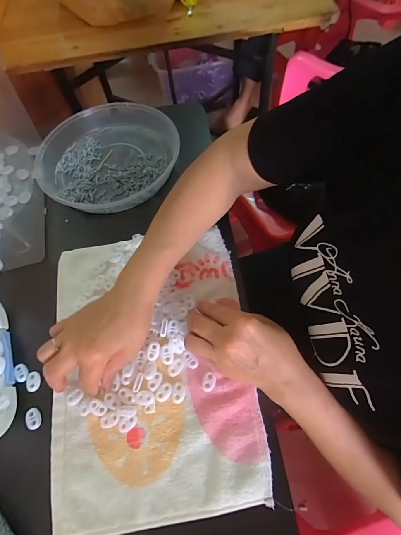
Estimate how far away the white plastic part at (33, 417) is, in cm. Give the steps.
Endpoints: (33, 407), (33, 431)
True span ≈ 2.7 cm
Span in the image = 431 - 407 = 24 px
Focal length ≈ 290 px
Distance = focal length · true span / span in the image = 290 · 2.7 / 24 = 32.6 cm
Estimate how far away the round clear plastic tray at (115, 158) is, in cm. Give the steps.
Endpoints: (35, 157), (178, 156)
True span ≈ 24.6 cm
Span in the image = √((178 - 35)² + (157 - 156)²) = 143 px
Distance = focal length · true span / span in the image = 290 · 24.6 / 143 = 49.9 cm
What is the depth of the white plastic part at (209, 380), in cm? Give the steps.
Endpoints: (208, 371), (208, 392)
True span ≈ 2.4 cm
Span in the image = 392 - 371 = 21 px
Distance = focal length · true span / span in the image = 290 · 2.4 / 21 = 33.1 cm
